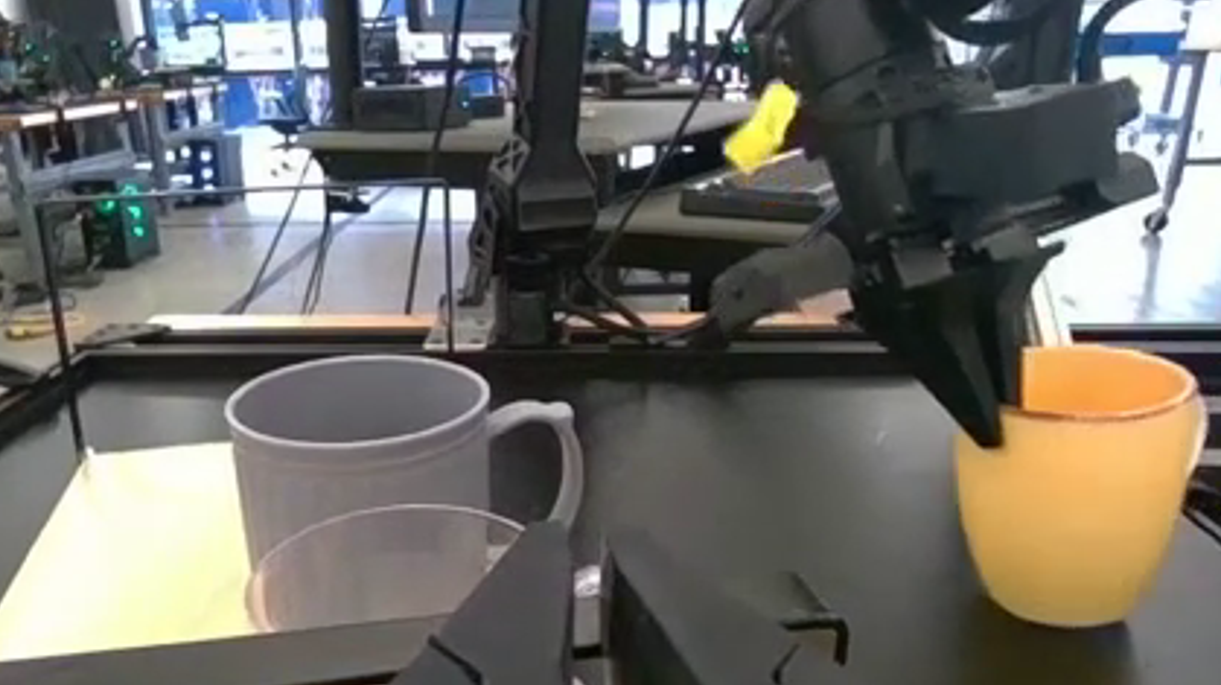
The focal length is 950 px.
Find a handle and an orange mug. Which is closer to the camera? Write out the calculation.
Handle: pixel (523, 412), depth ≈ 33.2 cm
Orange mug: pixel (1070, 496), depth ≈ 37.1 cm
Depths: 33.2 < 37.1
Closer to the camera: handle
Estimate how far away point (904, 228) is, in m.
0.362
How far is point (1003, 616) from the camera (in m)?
0.423
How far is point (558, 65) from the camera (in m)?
0.654
